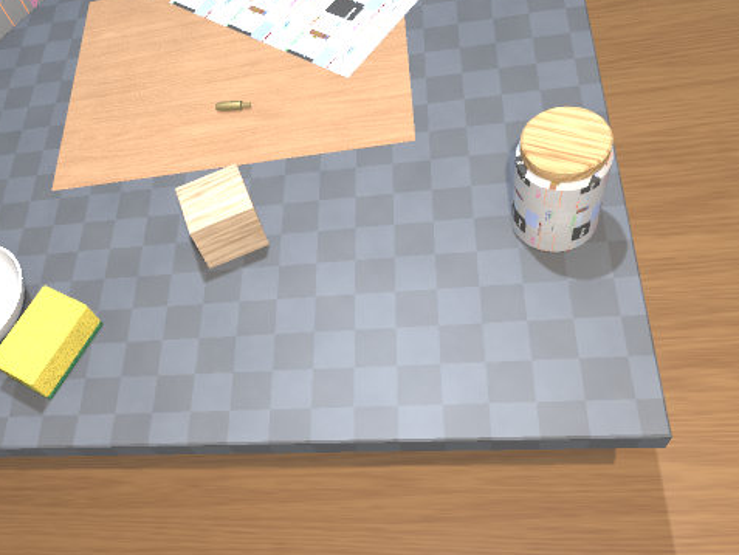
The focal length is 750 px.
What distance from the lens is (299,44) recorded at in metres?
0.90

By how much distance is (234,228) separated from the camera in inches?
28.35

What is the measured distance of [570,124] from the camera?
0.64 meters

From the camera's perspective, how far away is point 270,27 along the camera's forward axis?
926 millimetres

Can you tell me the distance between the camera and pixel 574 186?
63.2cm

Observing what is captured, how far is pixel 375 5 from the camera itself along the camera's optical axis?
91.8 centimetres

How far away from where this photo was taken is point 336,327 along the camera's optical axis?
0.70 meters

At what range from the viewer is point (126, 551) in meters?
1.22

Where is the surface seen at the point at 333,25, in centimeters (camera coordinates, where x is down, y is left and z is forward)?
(-29.8, 4.4, 91.1)

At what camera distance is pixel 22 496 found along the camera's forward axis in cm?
128.5
